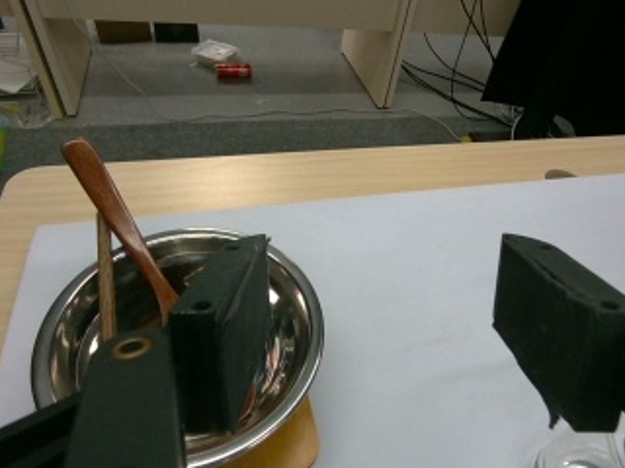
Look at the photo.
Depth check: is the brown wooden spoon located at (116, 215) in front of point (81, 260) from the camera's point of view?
Yep.
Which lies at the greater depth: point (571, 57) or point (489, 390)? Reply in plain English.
That would be point (571, 57).
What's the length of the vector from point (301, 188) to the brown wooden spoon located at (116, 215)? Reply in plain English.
Just about 0.192 m.
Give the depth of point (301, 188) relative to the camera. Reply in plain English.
Point (301, 188) sits about 0.407 m away.
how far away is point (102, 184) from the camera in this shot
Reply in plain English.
Looks like 0.249 m.
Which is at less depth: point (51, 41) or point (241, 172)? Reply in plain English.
Pretty sure it's point (241, 172).
